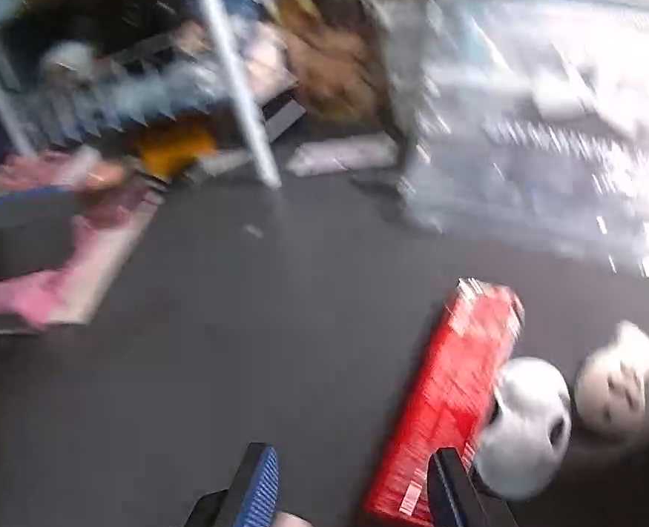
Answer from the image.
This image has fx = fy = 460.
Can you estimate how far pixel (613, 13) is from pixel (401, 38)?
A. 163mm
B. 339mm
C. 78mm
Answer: A
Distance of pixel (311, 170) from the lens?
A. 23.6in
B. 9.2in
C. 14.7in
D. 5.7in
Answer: C
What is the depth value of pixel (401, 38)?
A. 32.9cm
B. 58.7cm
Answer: A
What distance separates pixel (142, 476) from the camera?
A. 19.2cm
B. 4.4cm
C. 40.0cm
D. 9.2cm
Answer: A
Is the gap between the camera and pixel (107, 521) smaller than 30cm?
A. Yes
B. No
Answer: A
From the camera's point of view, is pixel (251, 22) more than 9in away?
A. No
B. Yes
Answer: B
